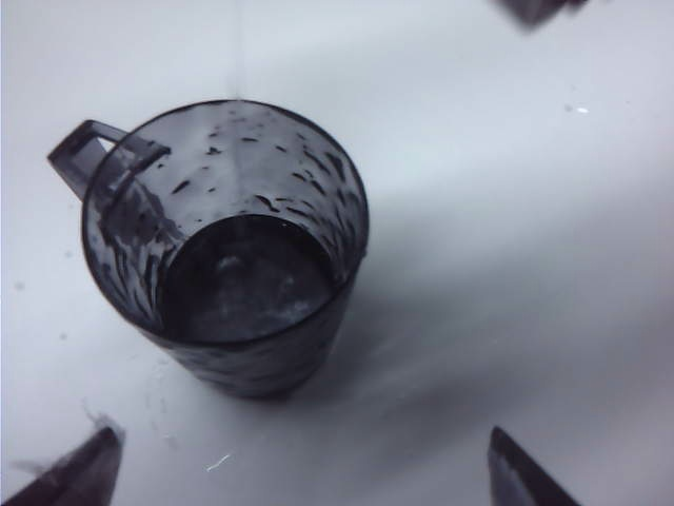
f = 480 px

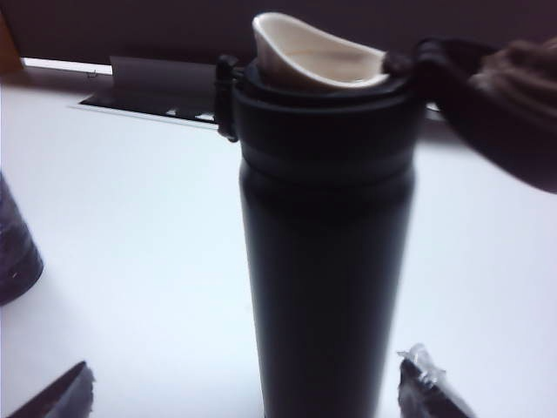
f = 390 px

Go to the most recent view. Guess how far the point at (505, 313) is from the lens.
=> 29.0 centimetres
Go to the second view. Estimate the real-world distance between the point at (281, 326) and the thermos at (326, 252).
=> 4.7 centimetres
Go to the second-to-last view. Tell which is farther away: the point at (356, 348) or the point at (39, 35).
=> the point at (39, 35)
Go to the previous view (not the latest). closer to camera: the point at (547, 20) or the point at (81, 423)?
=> the point at (81, 423)
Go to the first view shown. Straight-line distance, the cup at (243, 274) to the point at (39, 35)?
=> 19.3 centimetres
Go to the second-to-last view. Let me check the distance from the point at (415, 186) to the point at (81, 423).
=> 18.6 centimetres
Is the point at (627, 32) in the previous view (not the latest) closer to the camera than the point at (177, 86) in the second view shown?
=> yep
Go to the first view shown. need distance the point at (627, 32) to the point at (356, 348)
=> 28.3 centimetres
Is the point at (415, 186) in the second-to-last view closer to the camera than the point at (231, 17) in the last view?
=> yep
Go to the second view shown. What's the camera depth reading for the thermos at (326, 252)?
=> 12.9 centimetres
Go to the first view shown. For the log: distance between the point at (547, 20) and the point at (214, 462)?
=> 32.3 centimetres
